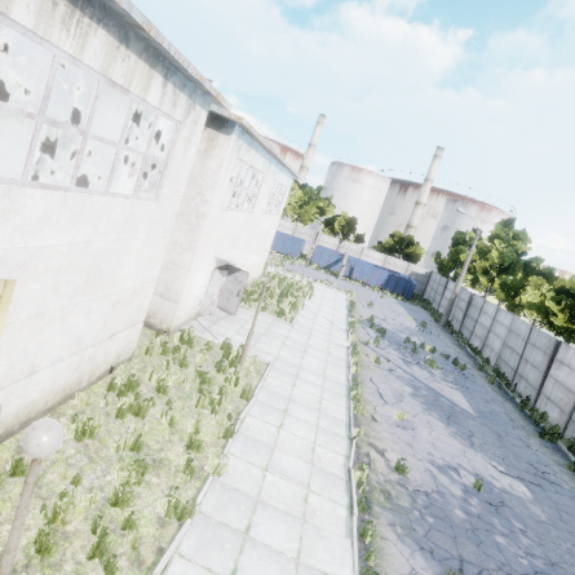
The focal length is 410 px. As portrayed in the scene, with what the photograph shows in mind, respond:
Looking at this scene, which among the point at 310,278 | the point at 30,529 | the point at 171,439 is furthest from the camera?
the point at 310,278

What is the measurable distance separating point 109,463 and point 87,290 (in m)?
3.47

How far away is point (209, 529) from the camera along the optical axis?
786cm

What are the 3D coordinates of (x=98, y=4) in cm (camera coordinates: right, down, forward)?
(-290, -435, 571)

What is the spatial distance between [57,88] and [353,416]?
1384cm

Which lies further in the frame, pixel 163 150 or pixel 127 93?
pixel 163 150

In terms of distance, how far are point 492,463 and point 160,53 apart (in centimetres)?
1552

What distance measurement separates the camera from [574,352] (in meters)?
21.0

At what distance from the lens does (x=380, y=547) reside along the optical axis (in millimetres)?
9111

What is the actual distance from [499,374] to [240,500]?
22.5 meters

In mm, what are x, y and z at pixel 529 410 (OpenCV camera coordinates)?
(11734, 5810, 21938)

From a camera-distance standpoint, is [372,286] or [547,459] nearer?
[547,459]

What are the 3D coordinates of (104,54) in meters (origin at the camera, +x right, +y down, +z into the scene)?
(-3.04, -3.85, 6.25)

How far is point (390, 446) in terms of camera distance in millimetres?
13343

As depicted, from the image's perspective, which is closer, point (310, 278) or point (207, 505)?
point (207, 505)

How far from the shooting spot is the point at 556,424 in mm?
20115

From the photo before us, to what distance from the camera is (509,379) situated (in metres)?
26.2

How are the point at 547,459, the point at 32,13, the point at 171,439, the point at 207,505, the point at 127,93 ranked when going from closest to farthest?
the point at 32,13
the point at 127,93
the point at 207,505
the point at 171,439
the point at 547,459

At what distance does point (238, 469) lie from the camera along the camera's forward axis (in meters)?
9.68

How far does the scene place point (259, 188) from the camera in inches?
811

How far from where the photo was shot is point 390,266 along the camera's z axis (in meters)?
53.9

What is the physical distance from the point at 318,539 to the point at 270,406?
4681 millimetres

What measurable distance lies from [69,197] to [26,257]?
4.07ft
